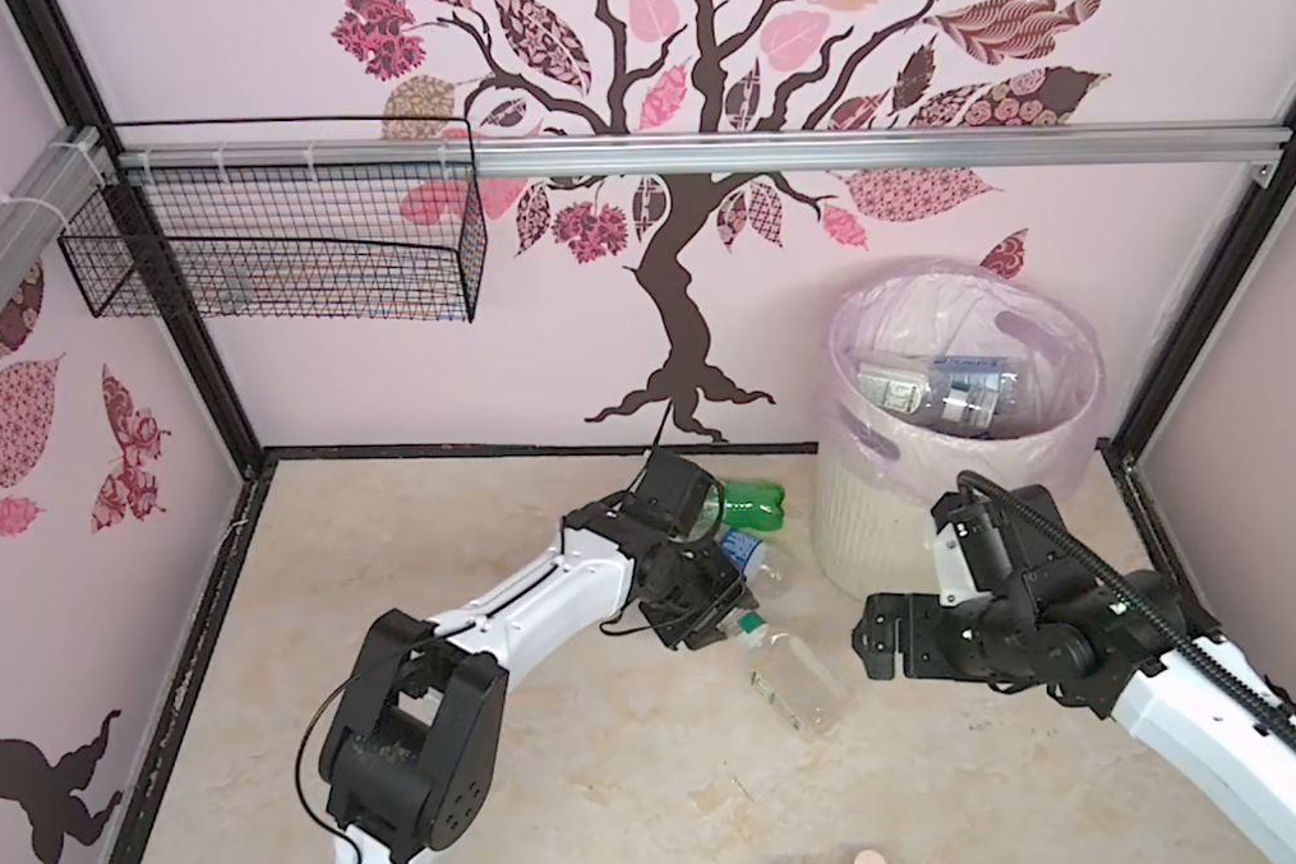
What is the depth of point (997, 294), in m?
0.99
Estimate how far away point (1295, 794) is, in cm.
46.0
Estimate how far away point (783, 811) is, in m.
0.92
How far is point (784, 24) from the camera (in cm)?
87.4
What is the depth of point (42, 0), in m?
0.81
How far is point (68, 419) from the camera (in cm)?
87.2
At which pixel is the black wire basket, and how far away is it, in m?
(372, 218), 0.967 m
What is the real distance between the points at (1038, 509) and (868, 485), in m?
0.30
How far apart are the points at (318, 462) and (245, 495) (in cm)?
10.5
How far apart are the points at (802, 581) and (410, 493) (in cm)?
51.3
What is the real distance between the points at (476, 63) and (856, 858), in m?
0.82
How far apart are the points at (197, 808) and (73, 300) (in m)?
0.50
